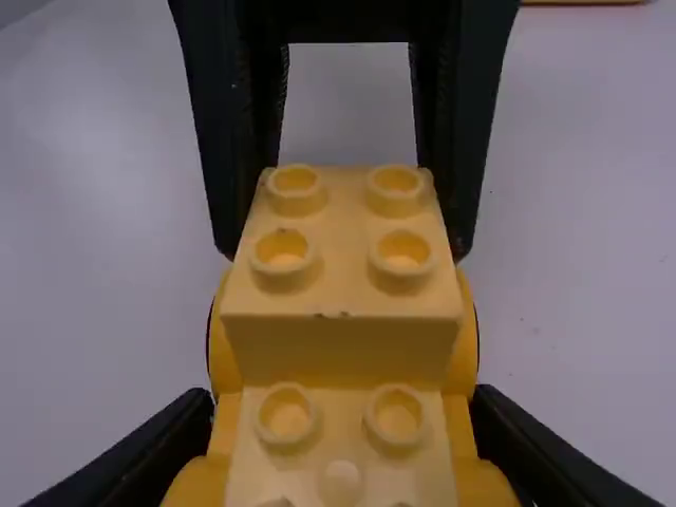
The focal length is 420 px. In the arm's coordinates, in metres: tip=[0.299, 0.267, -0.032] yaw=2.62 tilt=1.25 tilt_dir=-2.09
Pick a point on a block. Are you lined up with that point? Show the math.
Block: at (343, 238)
Spot straight below the gripper: (342, 410)
Gap right in the image ≈ 0.001 m
Gap up in the image ≈ 0.006 m
Image right, in the arm's axes = (cos(yaw), sin(yaw)) = (cos(2.62), sin(2.62)) = (-0.867, 0.498)
Image up, in the arm's axes = (-sin(yaw), cos(yaw)) = (-0.498, -0.867)
Move = gap right × image right + gap up × image up = 0.001 × (-0.867, 0.498) + 0.006 × (-0.498, -0.867) = (-0.004, -0.005) m
Goal = tip + move = (0.299, 0.267) + (-0.004, -0.005) = (0.295, 0.262) m
Distance to move = √((-0.004)² + (-0.005)²) = 0.006 m
Lined up (within 0.02 m)? 0.006 < 0.02, so yes
